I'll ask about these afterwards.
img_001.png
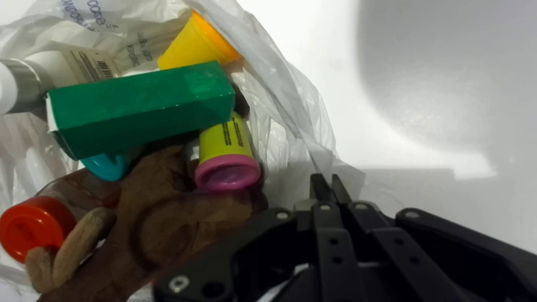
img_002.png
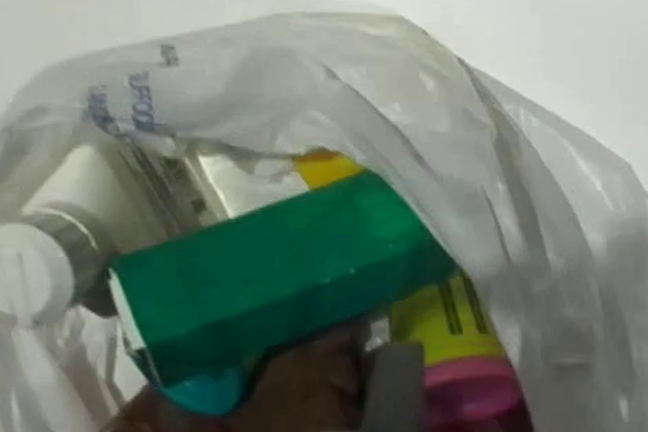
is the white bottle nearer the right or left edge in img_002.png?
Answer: left
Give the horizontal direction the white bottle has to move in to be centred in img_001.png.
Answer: right
